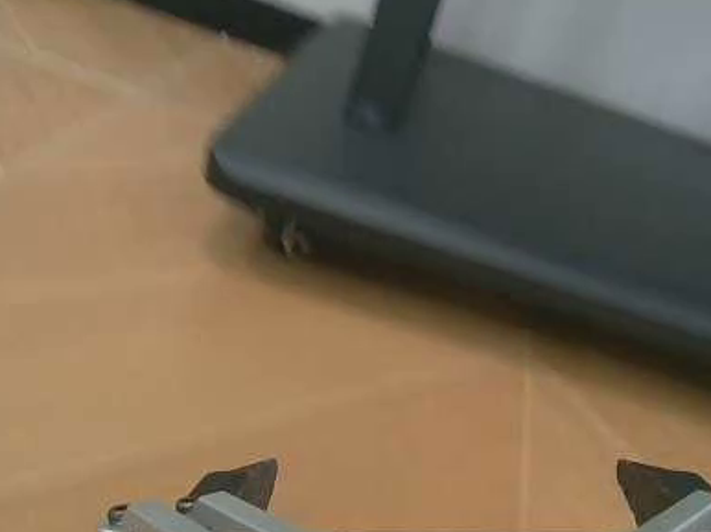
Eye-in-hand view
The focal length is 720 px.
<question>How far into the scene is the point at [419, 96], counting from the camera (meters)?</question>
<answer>I'd estimate 0.646 m.</answer>
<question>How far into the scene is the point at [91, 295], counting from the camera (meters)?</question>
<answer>I'd estimate 0.451 m.</answer>
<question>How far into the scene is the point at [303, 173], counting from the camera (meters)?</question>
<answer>I'd estimate 0.465 m.</answer>
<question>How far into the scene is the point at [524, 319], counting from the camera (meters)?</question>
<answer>I'd estimate 0.552 m.</answer>
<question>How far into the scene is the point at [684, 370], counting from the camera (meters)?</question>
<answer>I'd estimate 0.549 m.</answer>
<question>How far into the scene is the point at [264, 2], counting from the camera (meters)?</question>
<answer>I'd estimate 0.874 m.</answer>
